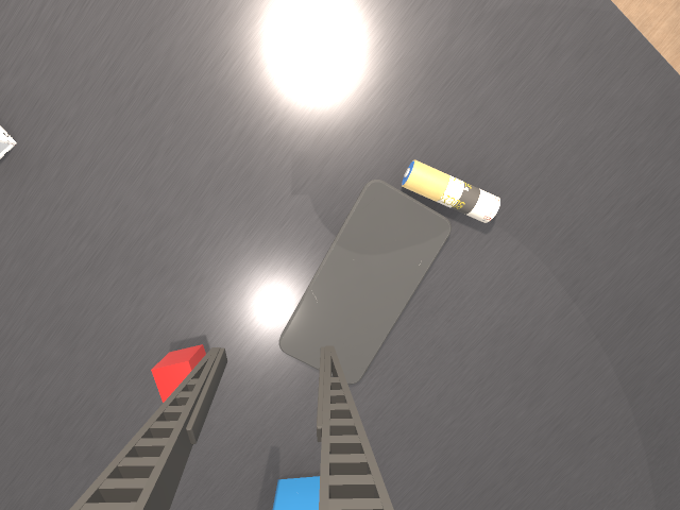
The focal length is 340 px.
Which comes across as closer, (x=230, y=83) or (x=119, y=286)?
(x=230, y=83)

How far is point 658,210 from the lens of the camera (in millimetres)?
269

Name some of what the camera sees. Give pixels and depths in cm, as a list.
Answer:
- cube [175, 369]: 25.0 cm
- battery [451, 191]: 24.1 cm
- phone [366, 279]: 26.4 cm

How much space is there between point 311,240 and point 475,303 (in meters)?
0.14

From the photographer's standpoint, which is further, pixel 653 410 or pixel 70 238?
pixel 653 410

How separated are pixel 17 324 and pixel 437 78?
37.9 cm

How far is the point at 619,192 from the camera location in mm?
265

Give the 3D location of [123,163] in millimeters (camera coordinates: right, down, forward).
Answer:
(-161, -69, 251)

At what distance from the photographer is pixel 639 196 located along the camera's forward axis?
0.27m

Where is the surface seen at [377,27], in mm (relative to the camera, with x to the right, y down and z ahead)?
(27, -162, 240)

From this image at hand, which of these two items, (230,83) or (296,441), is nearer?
(230,83)

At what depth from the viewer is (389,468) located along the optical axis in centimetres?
30.3

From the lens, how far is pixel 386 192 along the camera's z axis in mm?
252

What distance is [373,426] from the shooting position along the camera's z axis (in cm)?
29.5

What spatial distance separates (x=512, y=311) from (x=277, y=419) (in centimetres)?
21.9

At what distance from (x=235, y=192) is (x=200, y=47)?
0.10m

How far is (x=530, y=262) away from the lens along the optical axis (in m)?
0.27

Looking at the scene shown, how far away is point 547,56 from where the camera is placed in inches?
9.71
